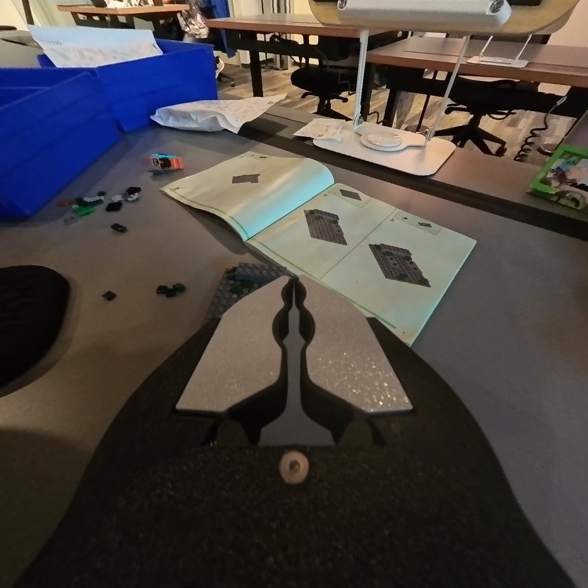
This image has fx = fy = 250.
**Report the depth value at the spot at 563,300. Use m. A rough figure will do. Format: JSON**
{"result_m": 0.23}

**The spot at 201,289 or the spot at 311,28: which one is nearer the camera? Format: JSON**
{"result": "spot at 201,289"}

**Does the spot at 152,396 or the spot at 380,78 sit farther from the camera? Format: JSON**
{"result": "spot at 380,78"}

